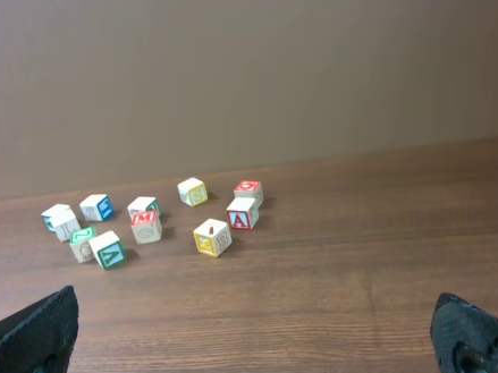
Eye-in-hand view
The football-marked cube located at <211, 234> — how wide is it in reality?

about 4.7 centimeters

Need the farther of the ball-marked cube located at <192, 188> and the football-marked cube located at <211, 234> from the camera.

the ball-marked cube

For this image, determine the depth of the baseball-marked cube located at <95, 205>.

about 53.9 centimeters

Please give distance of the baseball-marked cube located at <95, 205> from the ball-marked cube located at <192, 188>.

about 14.4 centimeters

